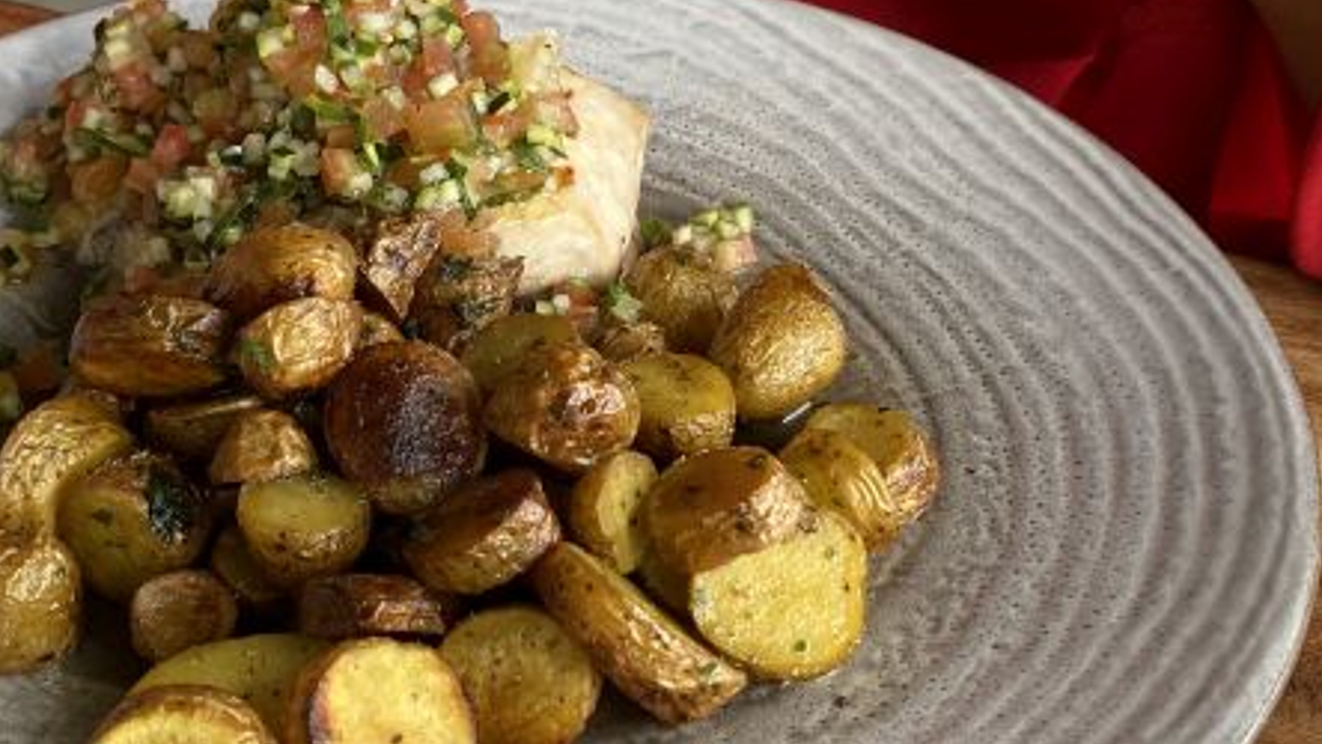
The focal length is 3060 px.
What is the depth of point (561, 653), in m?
0.476
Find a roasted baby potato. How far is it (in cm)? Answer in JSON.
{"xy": [632, 638], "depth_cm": 47.3}
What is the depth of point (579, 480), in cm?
49.0
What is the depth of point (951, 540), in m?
0.503
